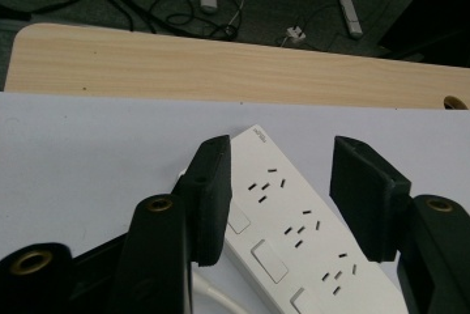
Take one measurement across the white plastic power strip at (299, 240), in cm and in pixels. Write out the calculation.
Actual size ≈ 8.6 cm
Opposite edges: (251, 282), (333, 213)
Size in pixels = √((333 - 251)² + (282 - 213)²) = 107 px
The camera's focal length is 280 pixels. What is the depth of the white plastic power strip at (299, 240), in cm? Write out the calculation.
Depth = focal length × actual size / size in pixels = 280 × 8.6 / 107 = 22.5 cm
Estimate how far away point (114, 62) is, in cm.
28.2
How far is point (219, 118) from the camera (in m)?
0.27
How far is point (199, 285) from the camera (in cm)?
18.8
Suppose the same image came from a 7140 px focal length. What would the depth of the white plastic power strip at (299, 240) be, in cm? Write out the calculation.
Depth = focal length × actual size / size in pixels = 7140 × 8.6 / 107 = 573.9 cm
